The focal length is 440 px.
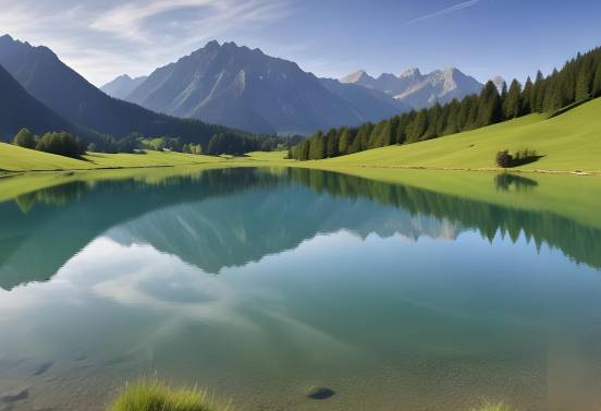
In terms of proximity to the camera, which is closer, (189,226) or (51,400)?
(51,400)

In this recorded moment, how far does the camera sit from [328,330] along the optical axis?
50.9ft

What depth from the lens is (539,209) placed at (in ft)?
142

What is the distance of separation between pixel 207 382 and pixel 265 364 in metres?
1.83

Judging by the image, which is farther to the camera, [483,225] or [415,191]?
[415,191]

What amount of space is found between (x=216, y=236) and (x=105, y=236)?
912cm

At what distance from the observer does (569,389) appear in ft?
36.9

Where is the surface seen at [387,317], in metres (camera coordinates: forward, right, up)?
(16.71, 3.16, -4.13)

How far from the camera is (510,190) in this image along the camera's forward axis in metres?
61.3

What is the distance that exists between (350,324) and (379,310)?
6.67ft

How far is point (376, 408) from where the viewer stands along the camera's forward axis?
1040 centimetres

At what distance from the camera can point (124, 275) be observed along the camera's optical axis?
2364cm

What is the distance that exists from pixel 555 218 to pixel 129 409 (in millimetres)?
39063

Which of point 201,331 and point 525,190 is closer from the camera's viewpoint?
point 201,331

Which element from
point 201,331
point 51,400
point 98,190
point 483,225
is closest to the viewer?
point 51,400

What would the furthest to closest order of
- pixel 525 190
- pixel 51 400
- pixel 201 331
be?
pixel 525 190 → pixel 201 331 → pixel 51 400

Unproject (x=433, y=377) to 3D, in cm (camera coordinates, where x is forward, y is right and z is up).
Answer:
(1197, 346, -448)

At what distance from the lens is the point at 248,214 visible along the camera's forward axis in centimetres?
4839

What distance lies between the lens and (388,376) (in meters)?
12.0

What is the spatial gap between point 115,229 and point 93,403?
30193 millimetres

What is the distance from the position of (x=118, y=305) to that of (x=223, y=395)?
9528 mm

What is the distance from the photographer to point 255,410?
10.2 m

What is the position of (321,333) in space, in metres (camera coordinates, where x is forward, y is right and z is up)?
(15.34, 0.70, -4.34)
